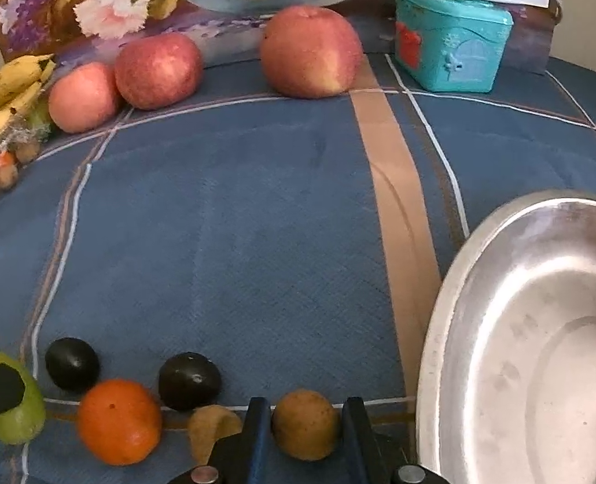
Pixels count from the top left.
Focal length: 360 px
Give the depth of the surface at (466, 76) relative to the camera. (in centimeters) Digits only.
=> 24.1
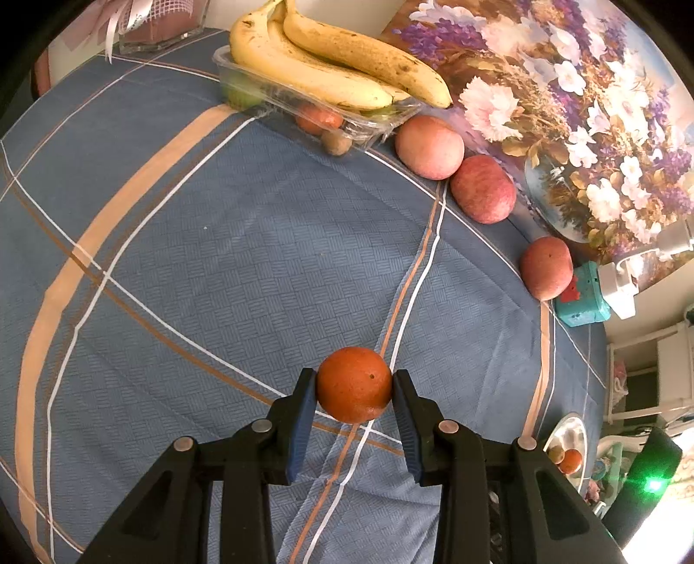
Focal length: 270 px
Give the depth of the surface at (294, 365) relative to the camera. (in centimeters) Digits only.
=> 15.2
